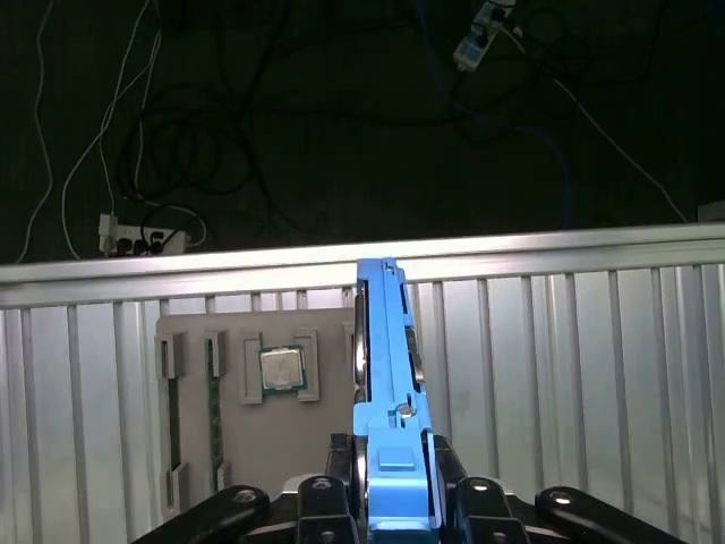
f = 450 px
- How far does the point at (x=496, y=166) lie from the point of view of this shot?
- Roughly 48.8 inches.
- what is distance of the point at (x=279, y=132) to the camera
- I'd estimate 48.4 inches.
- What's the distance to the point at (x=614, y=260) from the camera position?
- 15.8 inches or so.
